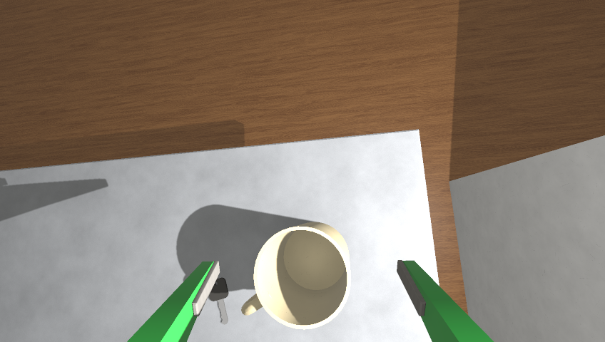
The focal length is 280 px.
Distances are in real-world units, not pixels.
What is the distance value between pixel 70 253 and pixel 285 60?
4.082 feet

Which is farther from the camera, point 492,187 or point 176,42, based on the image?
point 176,42

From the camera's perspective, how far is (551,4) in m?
1.237

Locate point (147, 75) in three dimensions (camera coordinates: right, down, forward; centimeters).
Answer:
(-85.3, -52.7, 151.2)

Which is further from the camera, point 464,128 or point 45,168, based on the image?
point 464,128

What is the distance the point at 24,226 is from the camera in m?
0.399

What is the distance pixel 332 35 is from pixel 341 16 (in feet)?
0.367

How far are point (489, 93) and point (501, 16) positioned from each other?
38.1cm

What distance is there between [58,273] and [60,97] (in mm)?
1694

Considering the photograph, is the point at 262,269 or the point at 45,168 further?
the point at 45,168

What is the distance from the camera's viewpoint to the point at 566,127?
1154 mm

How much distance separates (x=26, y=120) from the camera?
62.77 inches

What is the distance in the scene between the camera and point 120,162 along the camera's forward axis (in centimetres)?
39.0

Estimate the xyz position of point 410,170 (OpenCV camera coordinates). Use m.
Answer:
(0.129, 0.000, 0.328)

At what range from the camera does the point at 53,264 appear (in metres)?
0.383

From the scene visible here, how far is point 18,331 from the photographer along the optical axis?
1.234ft

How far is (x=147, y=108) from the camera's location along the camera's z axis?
1481 mm

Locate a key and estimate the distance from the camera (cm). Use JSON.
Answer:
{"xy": [219, 296], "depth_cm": 33.8}

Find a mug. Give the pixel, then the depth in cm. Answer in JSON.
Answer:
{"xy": [302, 276], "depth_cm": 32.5}
